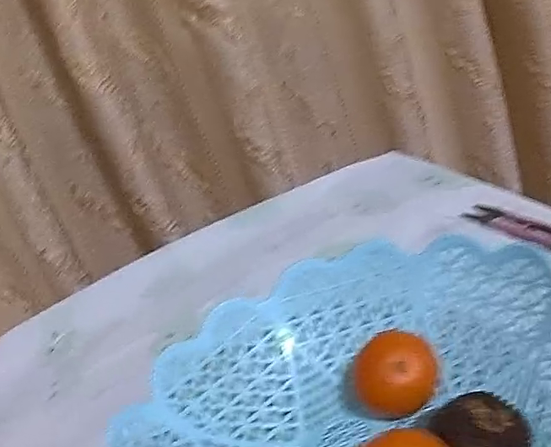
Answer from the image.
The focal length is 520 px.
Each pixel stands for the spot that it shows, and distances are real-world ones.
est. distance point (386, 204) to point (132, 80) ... 17 inches.
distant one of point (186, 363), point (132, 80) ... Point (132, 80).
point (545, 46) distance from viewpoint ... 28 inches.
